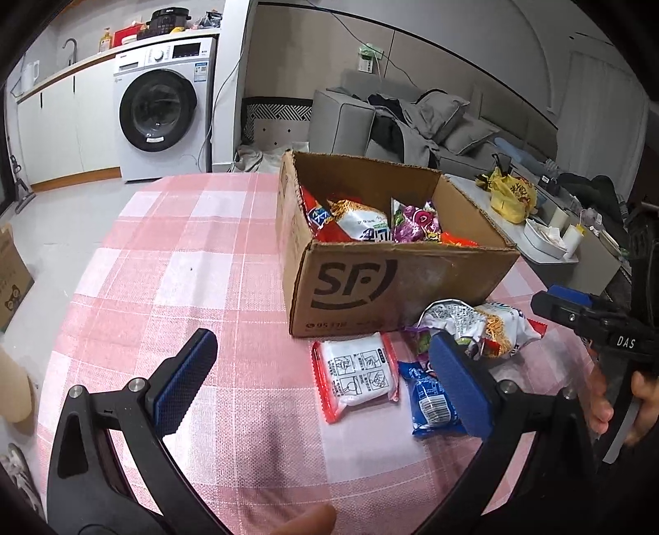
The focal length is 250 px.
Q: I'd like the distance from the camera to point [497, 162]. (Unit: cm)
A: 96.1 cm
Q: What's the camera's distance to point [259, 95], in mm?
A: 1755 mm
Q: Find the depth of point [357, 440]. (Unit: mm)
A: 179 mm
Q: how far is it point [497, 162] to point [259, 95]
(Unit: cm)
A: 184.8 cm
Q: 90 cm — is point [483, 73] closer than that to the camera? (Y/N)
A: N
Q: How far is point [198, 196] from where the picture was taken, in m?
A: 0.432 m
